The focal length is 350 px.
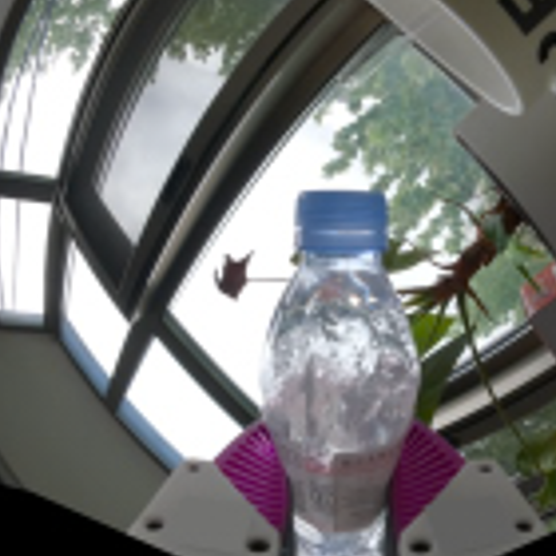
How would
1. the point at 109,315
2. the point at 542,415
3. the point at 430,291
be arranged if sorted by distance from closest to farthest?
the point at 430,291, the point at 542,415, the point at 109,315

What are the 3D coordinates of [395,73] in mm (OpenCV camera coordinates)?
(202, -384, 539)

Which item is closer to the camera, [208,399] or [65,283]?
[208,399]

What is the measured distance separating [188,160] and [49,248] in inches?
44.81

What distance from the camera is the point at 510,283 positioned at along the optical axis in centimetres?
57.0

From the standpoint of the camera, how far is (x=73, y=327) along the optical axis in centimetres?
172.0

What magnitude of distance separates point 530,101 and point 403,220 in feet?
1.96

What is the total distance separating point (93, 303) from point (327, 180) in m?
1.27

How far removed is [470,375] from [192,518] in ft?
2.39

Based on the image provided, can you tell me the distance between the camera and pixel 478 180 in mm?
539

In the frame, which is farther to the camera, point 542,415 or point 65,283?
point 65,283

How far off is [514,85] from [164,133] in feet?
2.95

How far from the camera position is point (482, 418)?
0.57 metres

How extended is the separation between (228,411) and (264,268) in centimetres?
57.3

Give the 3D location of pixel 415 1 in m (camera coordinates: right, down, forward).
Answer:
(0.053, -0.122, 0.107)

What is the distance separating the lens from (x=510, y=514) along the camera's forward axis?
61mm

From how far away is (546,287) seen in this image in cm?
26.0

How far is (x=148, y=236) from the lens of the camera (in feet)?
2.71

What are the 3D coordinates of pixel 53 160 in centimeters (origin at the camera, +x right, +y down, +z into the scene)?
(-87.3, -42.6, 103.9)

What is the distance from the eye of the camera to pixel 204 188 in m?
0.73

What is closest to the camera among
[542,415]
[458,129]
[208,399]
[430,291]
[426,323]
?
[458,129]

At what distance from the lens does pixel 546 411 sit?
55.4 cm

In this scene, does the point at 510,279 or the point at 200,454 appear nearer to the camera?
the point at 510,279
